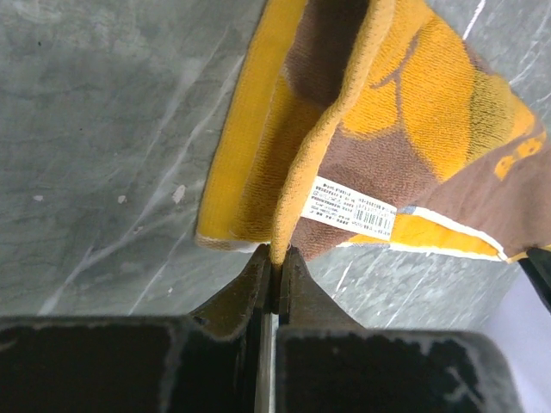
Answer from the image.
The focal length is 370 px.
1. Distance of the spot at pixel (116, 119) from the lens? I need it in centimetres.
approx. 11.3 cm
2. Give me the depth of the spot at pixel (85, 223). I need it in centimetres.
approx. 12.2 cm
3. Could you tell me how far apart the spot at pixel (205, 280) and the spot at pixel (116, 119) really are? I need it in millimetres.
approx. 82 mm
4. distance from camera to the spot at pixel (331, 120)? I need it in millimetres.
approx. 127 mm
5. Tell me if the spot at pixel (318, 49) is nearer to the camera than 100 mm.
no
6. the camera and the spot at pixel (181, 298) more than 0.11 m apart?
yes
